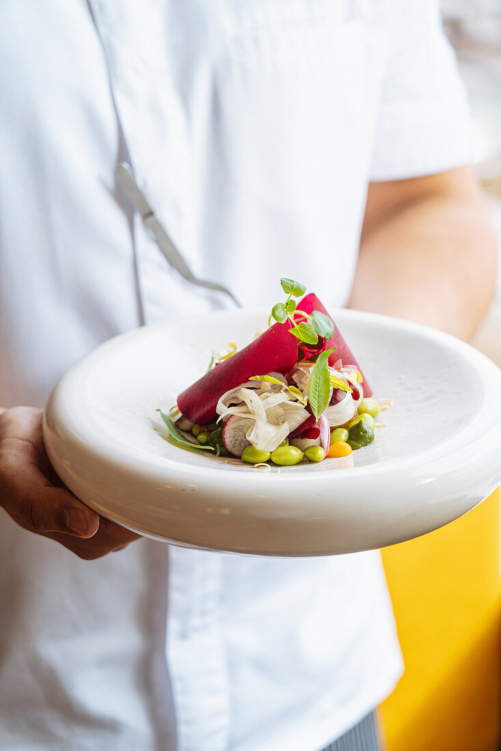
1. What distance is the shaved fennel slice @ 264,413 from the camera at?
Depth: 56.2cm.
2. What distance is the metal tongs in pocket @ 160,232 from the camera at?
Depth: 66.2cm.
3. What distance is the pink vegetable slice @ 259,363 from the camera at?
Depth: 58.6cm.
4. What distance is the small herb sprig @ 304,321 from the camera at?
Depth: 57.8cm.
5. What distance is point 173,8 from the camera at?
Depth: 65.9cm.
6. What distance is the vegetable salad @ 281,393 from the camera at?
Depth: 56.8cm.
